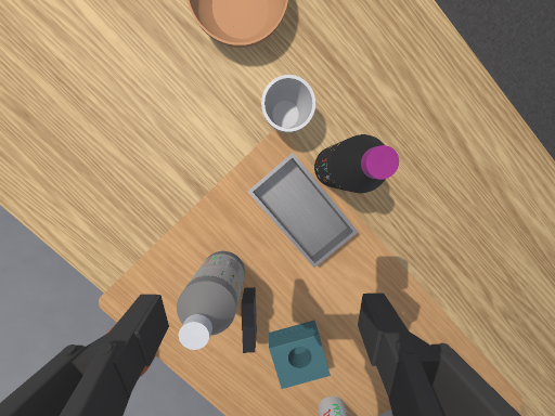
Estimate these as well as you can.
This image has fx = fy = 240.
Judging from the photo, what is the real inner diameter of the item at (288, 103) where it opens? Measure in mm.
60 millimetres.
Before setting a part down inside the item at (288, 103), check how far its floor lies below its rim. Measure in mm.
57 millimetres.
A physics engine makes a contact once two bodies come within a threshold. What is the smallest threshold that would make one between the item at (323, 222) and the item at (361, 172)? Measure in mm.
8 millimetres.
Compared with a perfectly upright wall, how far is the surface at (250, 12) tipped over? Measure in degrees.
90 degrees.
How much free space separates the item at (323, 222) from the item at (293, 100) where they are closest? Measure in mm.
27 millimetres.
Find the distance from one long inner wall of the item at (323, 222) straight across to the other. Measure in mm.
74 millimetres.
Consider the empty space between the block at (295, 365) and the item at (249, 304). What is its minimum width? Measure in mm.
21 millimetres.
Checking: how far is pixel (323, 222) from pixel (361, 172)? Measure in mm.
158 millimetres.
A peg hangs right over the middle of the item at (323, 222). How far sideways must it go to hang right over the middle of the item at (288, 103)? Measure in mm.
144 millimetres.
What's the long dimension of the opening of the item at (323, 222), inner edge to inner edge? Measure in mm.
141 millimetres.
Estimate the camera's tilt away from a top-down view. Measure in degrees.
8 degrees.
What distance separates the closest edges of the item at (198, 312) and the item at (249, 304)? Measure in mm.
9 millimetres.
